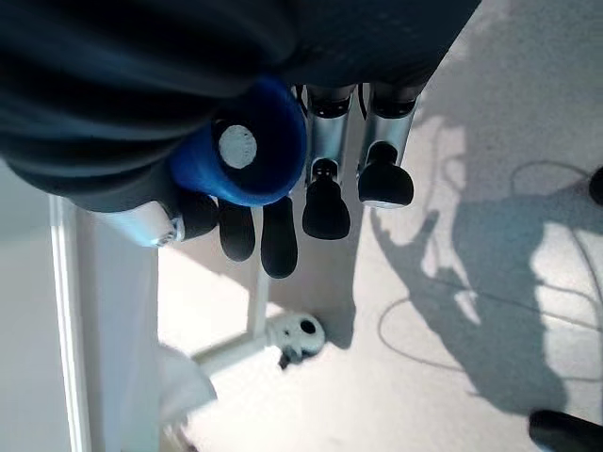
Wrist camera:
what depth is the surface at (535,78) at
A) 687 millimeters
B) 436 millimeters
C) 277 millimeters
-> B) 436 millimeters
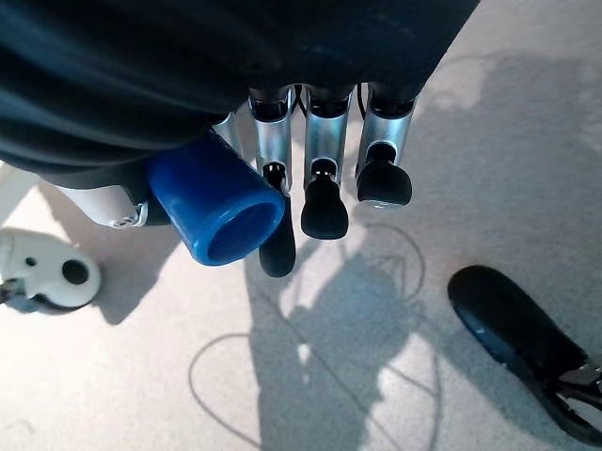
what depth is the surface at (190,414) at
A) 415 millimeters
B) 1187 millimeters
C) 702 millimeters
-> A) 415 millimeters
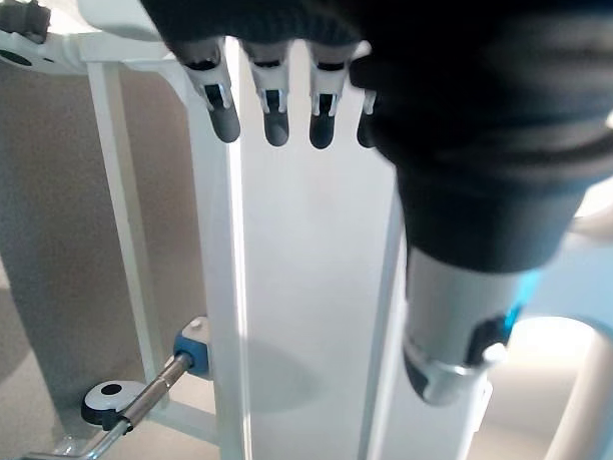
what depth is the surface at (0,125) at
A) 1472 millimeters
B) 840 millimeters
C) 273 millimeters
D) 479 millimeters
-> D) 479 millimeters
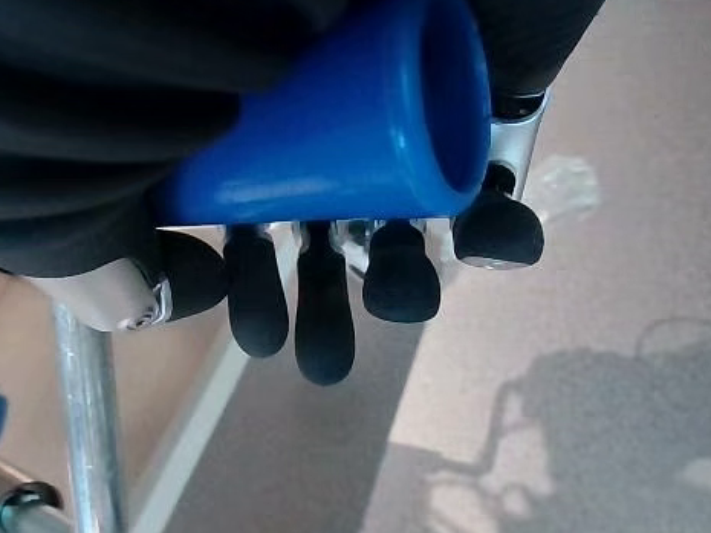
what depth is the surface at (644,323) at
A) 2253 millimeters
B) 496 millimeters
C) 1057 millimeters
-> B) 496 millimeters
